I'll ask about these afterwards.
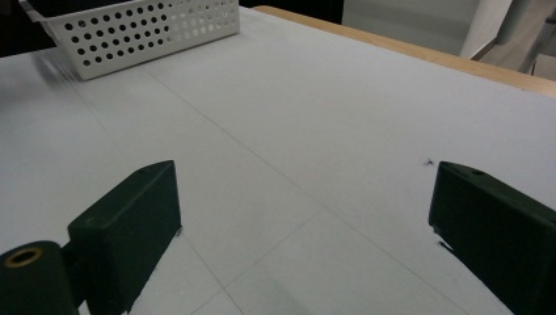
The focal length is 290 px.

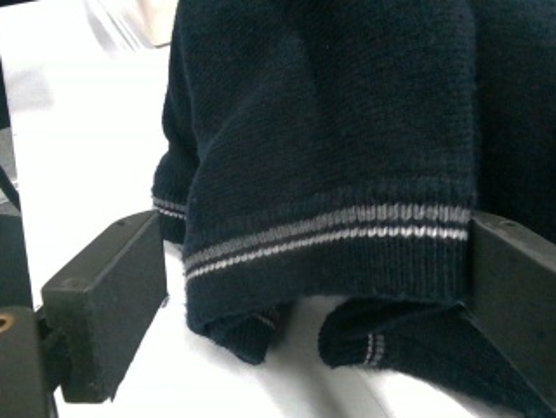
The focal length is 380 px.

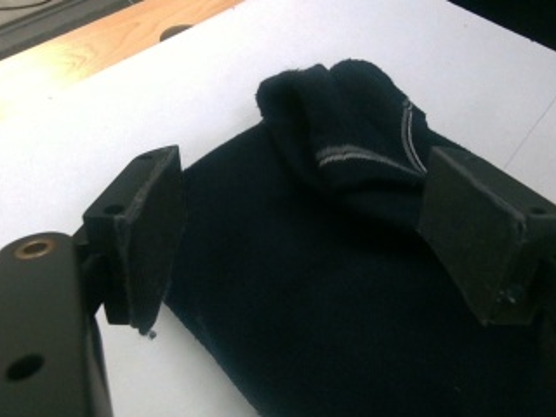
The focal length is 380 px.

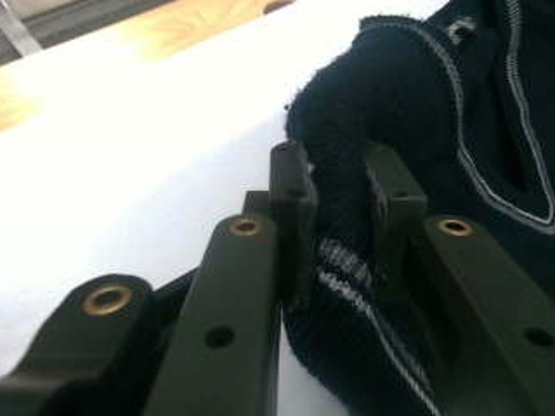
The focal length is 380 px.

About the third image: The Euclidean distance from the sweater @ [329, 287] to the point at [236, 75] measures 0.211 m.
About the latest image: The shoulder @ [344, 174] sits 0.103 m from the camera.
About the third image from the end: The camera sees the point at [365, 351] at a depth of 0.145 m.
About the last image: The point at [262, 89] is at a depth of 0.298 m.
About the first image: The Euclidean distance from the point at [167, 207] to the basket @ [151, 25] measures 0.403 m.
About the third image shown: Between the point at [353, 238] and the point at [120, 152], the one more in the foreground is the point at [353, 238].
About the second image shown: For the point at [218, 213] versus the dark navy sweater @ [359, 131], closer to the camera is the dark navy sweater @ [359, 131].
